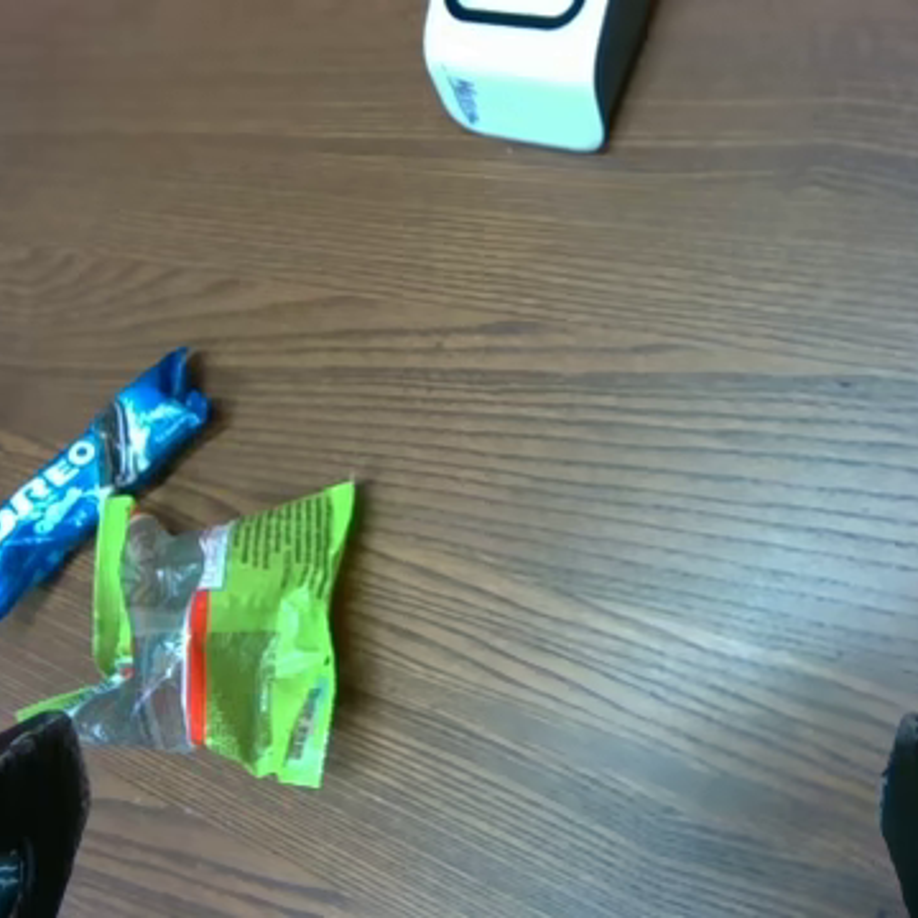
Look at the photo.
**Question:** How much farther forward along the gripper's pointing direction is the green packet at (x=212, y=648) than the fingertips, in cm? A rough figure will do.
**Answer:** approximately 23 cm

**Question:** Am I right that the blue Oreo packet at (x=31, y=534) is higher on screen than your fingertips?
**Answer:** yes

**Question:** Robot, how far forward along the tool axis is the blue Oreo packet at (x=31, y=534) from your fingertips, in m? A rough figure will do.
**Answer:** approximately 0.32 m

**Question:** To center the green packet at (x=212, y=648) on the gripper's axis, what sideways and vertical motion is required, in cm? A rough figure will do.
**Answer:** 12 cm to the left; 17 cm down

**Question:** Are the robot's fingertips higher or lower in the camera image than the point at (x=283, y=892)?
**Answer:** higher

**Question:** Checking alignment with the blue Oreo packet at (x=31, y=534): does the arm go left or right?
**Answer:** left

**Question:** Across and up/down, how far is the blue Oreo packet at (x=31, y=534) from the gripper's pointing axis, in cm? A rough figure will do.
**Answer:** 25 cm to the left; 16 cm down

